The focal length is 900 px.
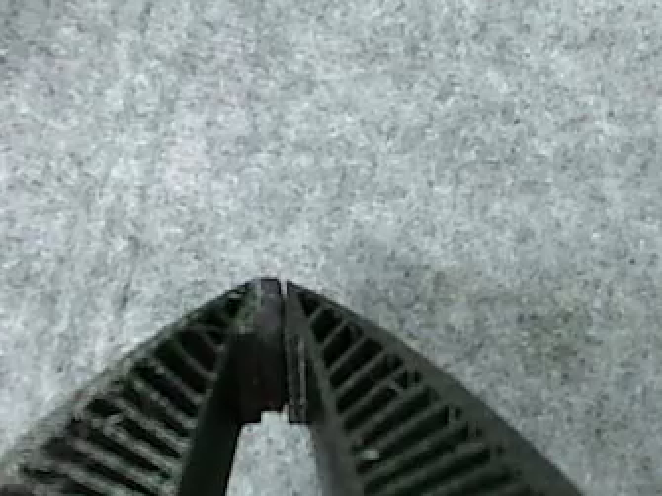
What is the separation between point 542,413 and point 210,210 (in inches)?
2.41

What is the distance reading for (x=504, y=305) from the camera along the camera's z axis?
5.57 inches

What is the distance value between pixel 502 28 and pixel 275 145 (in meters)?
0.04

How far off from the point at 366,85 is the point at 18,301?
0.227ft

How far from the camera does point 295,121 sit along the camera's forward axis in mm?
149

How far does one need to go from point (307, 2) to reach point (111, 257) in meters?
0.05

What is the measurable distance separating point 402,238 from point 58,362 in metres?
0.06

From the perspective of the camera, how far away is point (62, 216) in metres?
0.15

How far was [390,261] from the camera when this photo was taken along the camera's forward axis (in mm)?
145

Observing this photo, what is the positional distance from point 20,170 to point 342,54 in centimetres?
5.9

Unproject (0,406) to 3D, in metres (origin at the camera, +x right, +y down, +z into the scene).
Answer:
(-0.055, 0.026, 0.153)

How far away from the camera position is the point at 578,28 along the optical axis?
5.62 inches

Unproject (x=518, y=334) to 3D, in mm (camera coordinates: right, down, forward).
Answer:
(29, 13, 141)

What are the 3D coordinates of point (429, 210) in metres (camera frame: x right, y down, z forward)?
(0.016, -0.006, 0.144)

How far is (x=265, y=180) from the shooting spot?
149mm

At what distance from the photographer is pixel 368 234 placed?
145mm

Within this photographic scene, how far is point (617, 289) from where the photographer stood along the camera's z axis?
13.9 centimetres

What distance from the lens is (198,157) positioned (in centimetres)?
15.1
